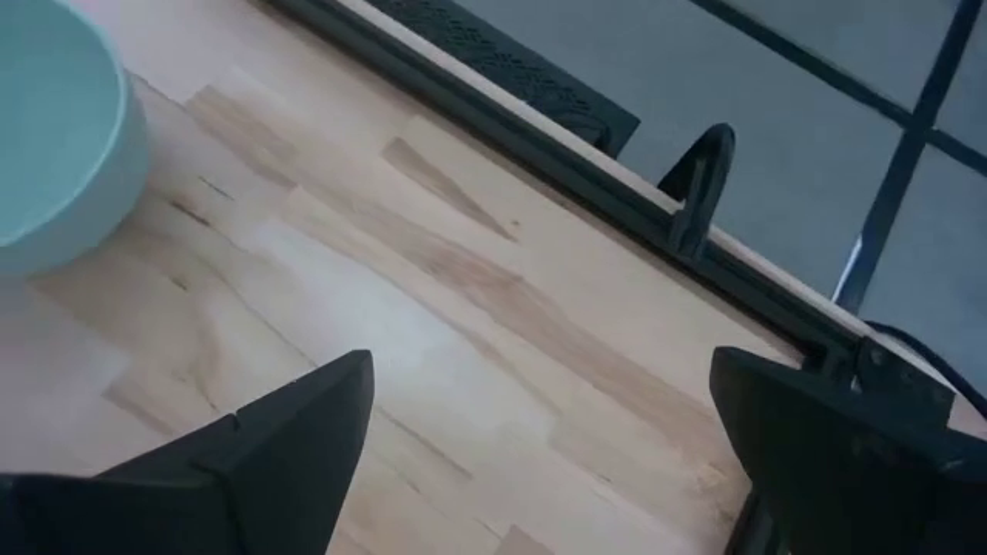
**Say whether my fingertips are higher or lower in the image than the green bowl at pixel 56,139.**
lower

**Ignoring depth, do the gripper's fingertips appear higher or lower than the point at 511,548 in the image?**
higher

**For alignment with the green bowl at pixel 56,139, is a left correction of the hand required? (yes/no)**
yes

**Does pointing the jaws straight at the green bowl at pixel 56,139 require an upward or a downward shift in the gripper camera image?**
up

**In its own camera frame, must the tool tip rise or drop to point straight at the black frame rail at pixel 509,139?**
up

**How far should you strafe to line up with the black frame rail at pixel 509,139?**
left by 2 mm

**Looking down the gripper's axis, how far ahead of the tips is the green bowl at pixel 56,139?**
203 mm

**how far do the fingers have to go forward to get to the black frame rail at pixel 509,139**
240 mm

